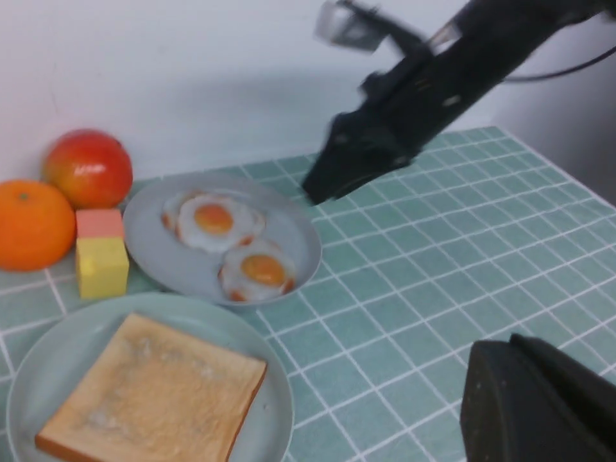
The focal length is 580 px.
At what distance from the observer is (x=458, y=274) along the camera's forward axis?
2.046 feet

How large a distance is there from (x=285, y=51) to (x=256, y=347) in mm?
329

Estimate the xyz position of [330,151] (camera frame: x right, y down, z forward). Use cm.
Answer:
(1.7, -6.2, 45.6)

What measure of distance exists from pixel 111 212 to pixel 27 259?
81 millimetres

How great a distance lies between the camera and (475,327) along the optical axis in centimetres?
56.5

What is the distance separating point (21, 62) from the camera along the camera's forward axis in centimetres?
47.1

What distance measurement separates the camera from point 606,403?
93mm

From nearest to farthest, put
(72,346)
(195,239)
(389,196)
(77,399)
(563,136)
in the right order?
(77,399) → (72,346) → (195,239) → (389,196) → (563,136)

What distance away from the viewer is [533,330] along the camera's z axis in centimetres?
58.3

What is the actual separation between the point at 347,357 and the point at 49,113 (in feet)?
1.117

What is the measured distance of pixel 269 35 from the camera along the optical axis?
0.595m

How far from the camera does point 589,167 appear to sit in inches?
51.50

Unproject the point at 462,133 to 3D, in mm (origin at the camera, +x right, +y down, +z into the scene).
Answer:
(238, -151, 909)

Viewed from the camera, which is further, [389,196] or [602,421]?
[389,196]

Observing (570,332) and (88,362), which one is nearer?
(88,362)

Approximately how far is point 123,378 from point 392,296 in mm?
275

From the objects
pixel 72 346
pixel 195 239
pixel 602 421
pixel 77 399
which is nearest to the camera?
pixel 602 421

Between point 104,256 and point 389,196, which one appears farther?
point 389,196

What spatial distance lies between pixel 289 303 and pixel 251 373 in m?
0.107

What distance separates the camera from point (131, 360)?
0.410 meters

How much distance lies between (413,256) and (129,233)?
296 mm

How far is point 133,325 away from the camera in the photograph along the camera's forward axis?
43.4cm

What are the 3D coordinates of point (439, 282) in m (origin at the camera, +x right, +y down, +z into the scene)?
(0.135, 0.053, 0.606)
